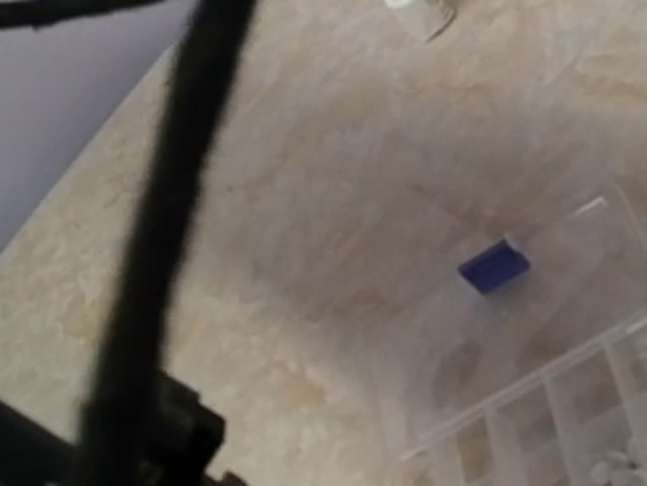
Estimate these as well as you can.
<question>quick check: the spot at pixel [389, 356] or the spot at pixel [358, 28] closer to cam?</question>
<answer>the spot at pixel [389, 356]</answer>
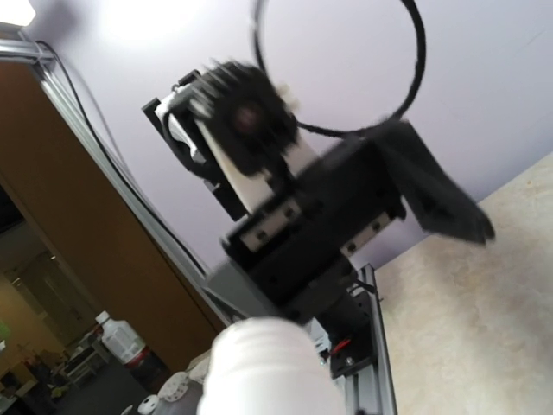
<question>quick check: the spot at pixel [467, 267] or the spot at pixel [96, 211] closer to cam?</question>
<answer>the spot at pixel [467, 267]</answer>
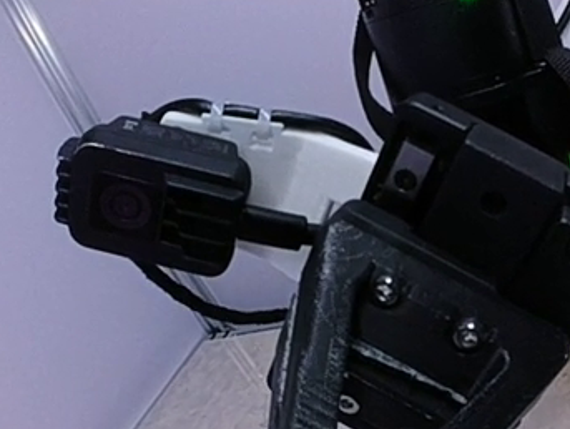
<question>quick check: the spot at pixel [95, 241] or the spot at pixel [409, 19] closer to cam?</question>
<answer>the spot at pixel [95, 241]</answer>
